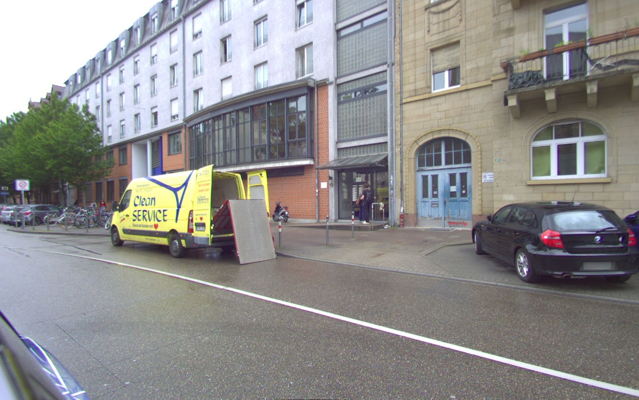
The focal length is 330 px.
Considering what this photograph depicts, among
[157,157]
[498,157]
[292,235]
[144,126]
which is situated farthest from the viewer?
[157,157]

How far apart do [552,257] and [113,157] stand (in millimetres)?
40189

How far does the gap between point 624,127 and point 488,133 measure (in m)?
3.75

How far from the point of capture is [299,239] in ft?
40.3

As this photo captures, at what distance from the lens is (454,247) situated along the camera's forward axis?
32.2 feet

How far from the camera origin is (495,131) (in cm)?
1189

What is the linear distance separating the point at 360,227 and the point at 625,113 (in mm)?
8914

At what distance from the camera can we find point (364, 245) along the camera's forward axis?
34.9ft

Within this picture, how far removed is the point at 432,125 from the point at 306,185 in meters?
7.29

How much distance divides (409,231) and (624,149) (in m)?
6.88

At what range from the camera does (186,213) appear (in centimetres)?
904

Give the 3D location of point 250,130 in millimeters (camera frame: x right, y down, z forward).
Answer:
(-4689, -4866, 24258)

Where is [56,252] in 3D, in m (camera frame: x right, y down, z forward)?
(-8.44, 1.69, 10.88)

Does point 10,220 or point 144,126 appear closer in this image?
point 10,220

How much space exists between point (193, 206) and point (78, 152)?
27030 millimetres

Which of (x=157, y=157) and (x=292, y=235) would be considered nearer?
(x=292, y=235)

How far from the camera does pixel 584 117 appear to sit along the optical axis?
33.9 ft

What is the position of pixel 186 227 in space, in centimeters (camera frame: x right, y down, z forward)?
(-346, 75, 902)

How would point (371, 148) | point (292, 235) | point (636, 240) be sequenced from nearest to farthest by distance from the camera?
point (636, 240) → point (292, 235) → point (371, 148)

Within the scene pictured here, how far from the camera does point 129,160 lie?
1316 inches

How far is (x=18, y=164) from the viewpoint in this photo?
3486 cm

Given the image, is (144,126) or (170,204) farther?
(144,126)

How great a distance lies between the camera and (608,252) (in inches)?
207
